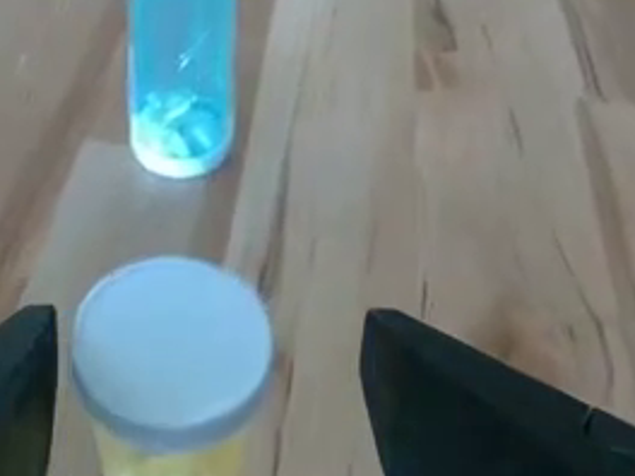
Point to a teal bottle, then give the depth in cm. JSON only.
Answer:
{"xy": [181, 44], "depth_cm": 17.0}

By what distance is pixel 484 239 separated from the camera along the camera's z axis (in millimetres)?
197

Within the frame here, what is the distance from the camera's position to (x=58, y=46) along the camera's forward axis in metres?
0.225

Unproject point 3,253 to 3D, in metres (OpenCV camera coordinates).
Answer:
(-0.073, 0.004, 0.173)

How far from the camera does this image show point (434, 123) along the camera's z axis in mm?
222

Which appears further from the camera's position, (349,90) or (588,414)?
(349,90)

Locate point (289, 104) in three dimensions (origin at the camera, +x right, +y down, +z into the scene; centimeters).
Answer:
(-0.8, -3.8, 22.1)

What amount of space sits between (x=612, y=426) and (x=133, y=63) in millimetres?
137

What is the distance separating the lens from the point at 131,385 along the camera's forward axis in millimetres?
92

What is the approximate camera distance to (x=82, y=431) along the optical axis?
0.491 ft

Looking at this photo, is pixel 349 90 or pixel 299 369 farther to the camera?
pixel 349 90

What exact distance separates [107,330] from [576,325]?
0.393ft

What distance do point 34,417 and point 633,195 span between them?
0.560ft

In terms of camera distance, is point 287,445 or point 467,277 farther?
point 467,277

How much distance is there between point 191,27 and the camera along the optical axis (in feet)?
0.547

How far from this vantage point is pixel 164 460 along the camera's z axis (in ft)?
0.321

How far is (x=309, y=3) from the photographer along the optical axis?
0.254 metres

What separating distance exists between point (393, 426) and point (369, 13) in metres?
0.179

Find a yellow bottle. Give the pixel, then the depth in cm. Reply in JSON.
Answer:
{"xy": [167, 419], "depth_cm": 9.0}
